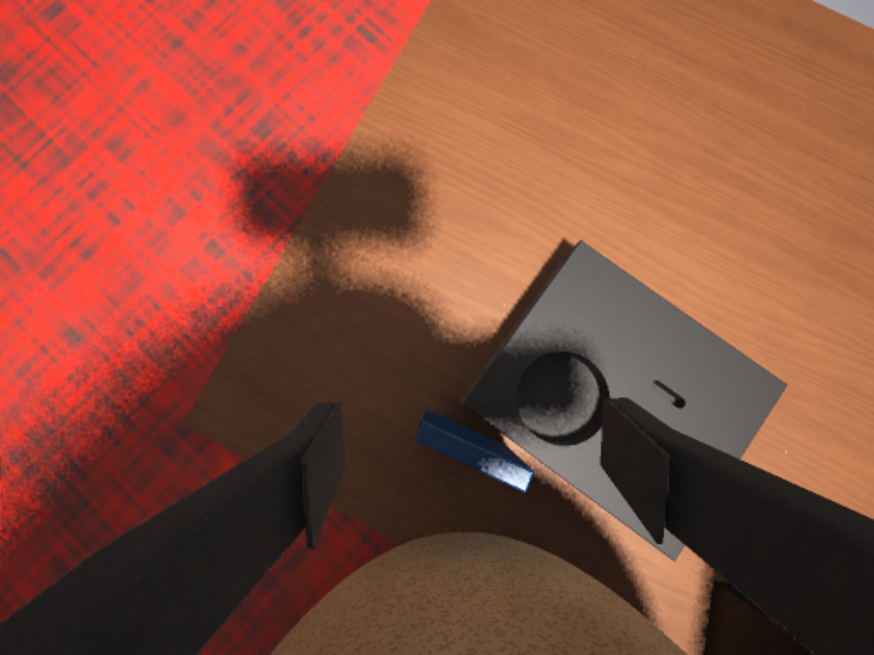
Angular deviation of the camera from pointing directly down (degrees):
6
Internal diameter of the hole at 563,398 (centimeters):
4
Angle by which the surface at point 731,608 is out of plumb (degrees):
0
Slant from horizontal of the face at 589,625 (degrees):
89
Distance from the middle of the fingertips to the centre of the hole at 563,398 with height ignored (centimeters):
5
